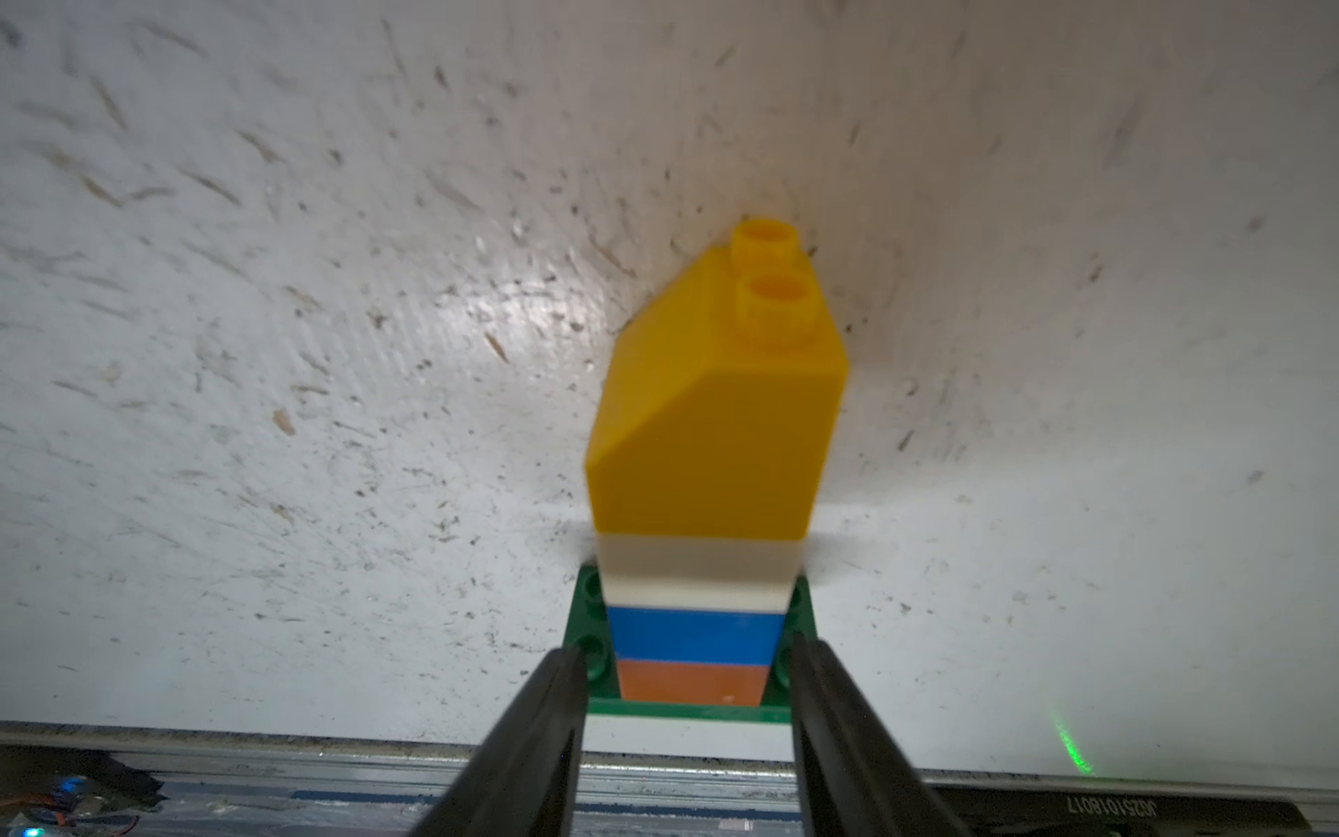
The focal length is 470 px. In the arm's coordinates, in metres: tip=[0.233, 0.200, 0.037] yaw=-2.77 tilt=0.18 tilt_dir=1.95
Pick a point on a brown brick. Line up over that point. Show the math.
Brown brick: at (693, 681)
Spot straight below the gripper: (682, 650)
Gap right in the image ≈ 0.003 m
Gap up in the image ≈ -0.012 m
Image right, in the arm's axes = (cos(yaw), sin(yaw)) = (cos(-2.77), sin(-2.77)) = (-0.932, -0.363)
Image up, in the arm's axes = (-sin(yaw), cos(yaw)) = (0.363, -0.932)
Move = gap right × image right + gap up × image up = 0.003 × (-0.932, -0.363) + (-0.012) × (0.363, -0.932) = (-0.007, 0.010) m
Target = tip + move = (0.233, 0.200) + (-0.007, 0.010) = (0.226, 0.210) m
Length of the move = √((-0.007)² + 0.010²) = 0.012 m
Lined up before moving (within 0.02 m)? 0.012 < 0.02, so yes
